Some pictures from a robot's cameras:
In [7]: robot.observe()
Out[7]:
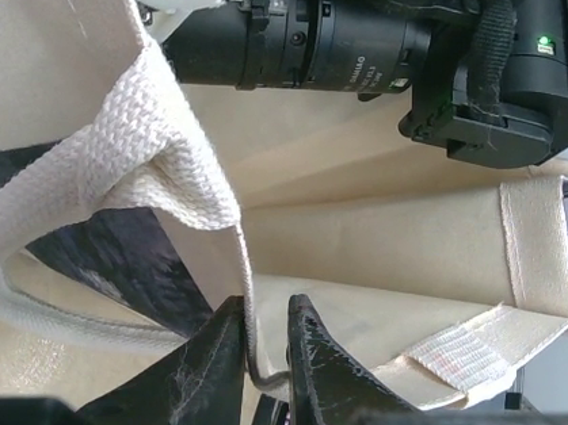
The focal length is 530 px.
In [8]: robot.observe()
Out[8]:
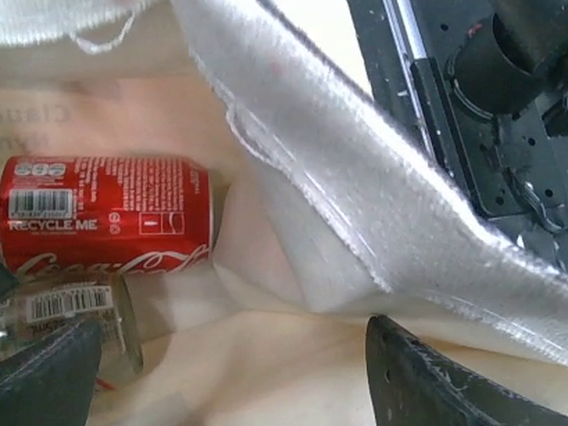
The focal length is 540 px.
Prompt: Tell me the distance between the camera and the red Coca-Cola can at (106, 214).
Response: Around 26.9 cm

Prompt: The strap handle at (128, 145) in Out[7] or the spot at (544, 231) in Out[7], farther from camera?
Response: The spot at (544, 231) in Out[7]

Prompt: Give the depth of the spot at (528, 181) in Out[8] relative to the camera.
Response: Around 39.2 cm

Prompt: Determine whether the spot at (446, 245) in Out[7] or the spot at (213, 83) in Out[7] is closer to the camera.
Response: The spot at (213, 83) in Out[7]

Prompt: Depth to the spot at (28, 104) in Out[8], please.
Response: Around 27.0 cm

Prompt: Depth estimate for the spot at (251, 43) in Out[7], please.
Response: Around 19.2 cm

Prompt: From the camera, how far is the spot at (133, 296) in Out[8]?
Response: Around 30.2 cm

